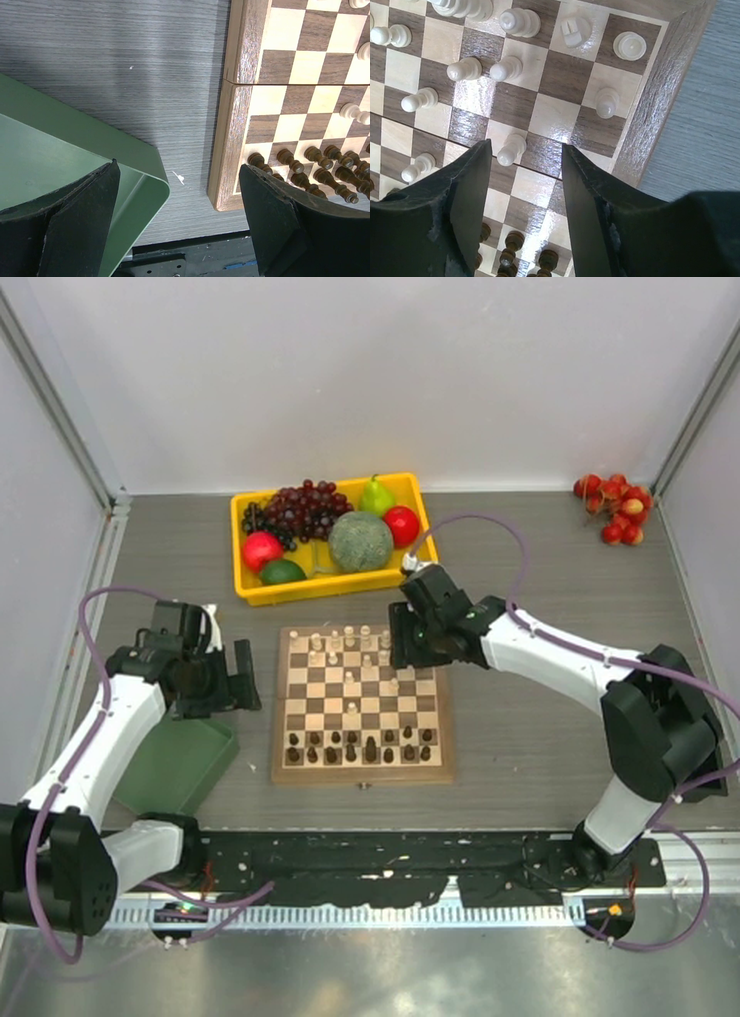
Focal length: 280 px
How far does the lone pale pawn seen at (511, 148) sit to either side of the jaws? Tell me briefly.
Just about 0.009 m to the left.
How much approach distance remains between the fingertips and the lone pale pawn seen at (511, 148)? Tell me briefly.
Close to 0.019 m.
